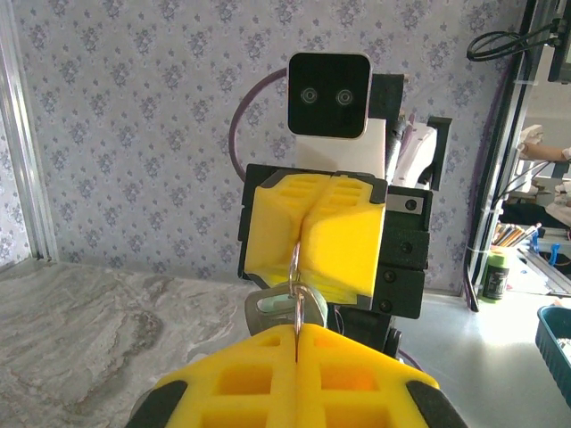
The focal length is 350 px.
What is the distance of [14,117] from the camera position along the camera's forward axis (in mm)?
768

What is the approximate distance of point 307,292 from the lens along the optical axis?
11.0 centimetres

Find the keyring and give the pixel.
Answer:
(293, 267)

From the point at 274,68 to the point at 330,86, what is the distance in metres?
0.564

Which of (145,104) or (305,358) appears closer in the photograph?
(305,358)

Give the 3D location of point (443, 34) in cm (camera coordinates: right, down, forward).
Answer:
(28.1, -33.0, 63.3)

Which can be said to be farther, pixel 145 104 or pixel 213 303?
pixel 145 104

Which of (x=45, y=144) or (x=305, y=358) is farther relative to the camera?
(x=45, y=144)

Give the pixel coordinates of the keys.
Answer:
(264,308)

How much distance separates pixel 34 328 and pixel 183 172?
40.2 cm

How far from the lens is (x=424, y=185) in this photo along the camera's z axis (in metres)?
0.504

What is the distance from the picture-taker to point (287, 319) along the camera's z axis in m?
0.112

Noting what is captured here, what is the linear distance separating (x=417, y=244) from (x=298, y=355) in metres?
0.123

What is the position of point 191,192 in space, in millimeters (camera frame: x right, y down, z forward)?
(-225, -51, 801)

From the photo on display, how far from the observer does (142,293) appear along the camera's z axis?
0.708 m

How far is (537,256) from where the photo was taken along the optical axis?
994 millimetres

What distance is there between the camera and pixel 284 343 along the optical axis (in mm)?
79

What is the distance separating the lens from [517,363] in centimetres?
58.2

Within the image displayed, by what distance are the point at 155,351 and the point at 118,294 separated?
201 millimetres
